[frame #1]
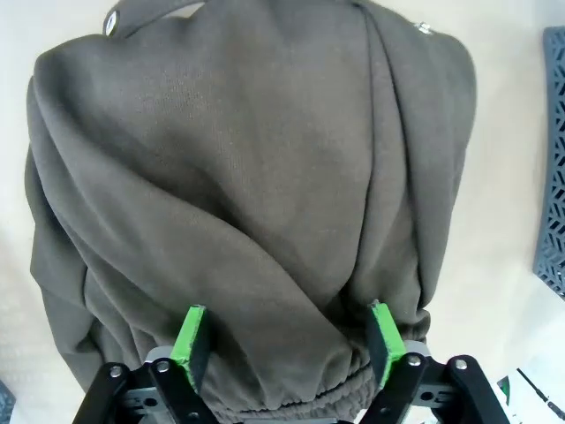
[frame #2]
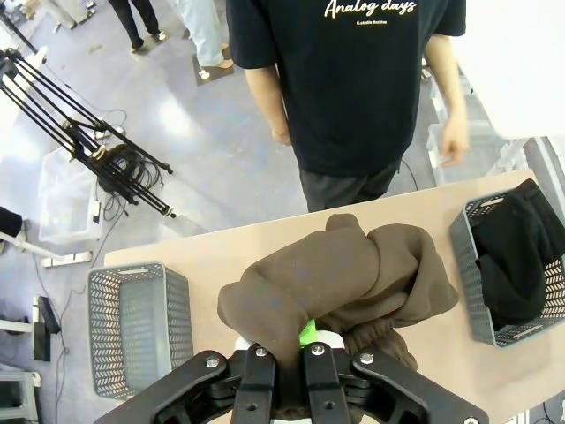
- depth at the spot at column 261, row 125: 189.1 centimeters
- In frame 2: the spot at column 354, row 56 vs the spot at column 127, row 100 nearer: the spot at column 354, row 56
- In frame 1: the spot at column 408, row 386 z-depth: 8.5 centimeters
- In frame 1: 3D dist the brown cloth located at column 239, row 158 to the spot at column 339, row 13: 6.2 centimeters
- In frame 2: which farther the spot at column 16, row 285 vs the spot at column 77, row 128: the spot at column 16, row 285
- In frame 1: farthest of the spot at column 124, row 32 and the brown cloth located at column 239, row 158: the spot at column 124, row 32
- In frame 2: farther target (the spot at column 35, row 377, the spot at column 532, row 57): the spot at column 35, row 377
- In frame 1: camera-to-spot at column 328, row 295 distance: 12.5 centimeters
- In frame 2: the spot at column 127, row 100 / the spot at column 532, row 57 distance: 256.8 centimeters
